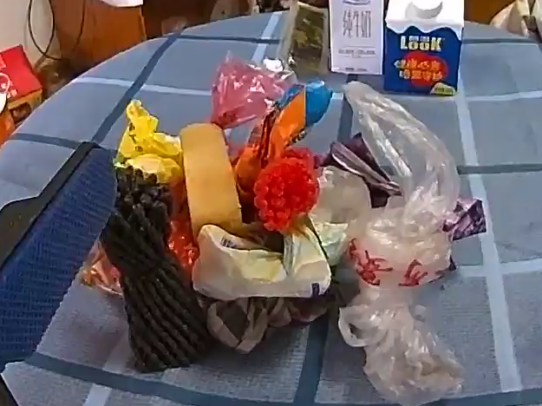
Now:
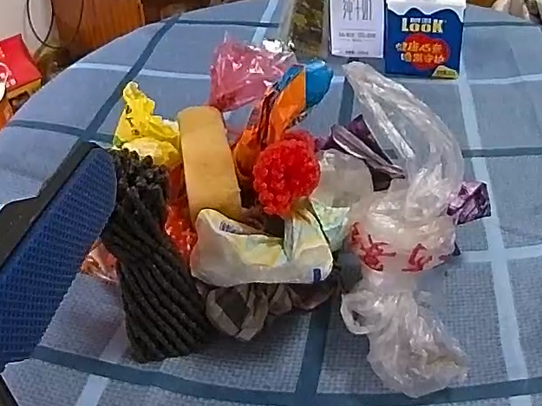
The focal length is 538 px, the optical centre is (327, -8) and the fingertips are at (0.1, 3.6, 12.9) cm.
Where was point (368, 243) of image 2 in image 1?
[366, 258]
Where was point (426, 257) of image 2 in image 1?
[422, 272]
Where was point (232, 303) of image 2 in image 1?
[233, 315]
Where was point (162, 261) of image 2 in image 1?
[165, 275]
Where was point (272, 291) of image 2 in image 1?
[272, 304]
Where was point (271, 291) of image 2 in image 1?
[270, 305]
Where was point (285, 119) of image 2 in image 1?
[286, 137]
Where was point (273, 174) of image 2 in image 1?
[274, 192]
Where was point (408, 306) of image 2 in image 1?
[404, 319]
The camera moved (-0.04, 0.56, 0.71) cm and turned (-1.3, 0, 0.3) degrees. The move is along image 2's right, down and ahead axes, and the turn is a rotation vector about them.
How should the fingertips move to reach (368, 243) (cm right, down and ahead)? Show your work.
Match in image 1: (366, 258)
Lens distortion: too large to triangulate
Depth ≈ 23.8 cm
Right of the camera ≈ 2.0 cm
Down from the camera ≈ 12.1 cm
Offset = (right, down, depth) - fingertips = (2.0, 12.1, 23.8) - (0.1, 3.6, 12.9) = (1.9, 8.5, 10.9) cm
Between the fingers? no
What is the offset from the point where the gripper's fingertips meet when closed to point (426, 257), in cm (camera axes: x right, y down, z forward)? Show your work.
Match in image 1: (422, 272)
Lens distortion: too large to triangulate
Depth ≈ 23.3 cm
Right of the camera ≈ 4.8 cm
Down from the camera ≈ 12.8 cm
Offset = (right, down, depth) - fingertips = (4.8, 12.8, 23.3) - (0.1, 3.6, 12.9) = (4.7, 9.2, 10.4) cm
Between the fingers? no
